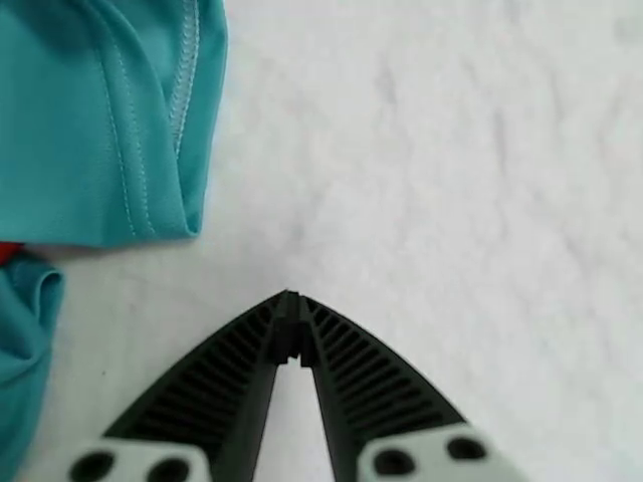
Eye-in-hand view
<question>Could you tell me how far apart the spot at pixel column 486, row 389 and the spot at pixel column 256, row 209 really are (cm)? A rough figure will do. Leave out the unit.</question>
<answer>9</answer>
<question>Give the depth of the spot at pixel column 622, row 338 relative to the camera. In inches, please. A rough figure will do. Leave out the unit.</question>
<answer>5</answer>
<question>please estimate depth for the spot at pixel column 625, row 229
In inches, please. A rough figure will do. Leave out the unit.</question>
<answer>5</answer>
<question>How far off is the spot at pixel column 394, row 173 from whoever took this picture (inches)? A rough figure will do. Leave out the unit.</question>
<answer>6</answer>
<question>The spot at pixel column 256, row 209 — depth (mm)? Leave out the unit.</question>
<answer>145</answer>
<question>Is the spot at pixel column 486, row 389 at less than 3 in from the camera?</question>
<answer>No</answer>
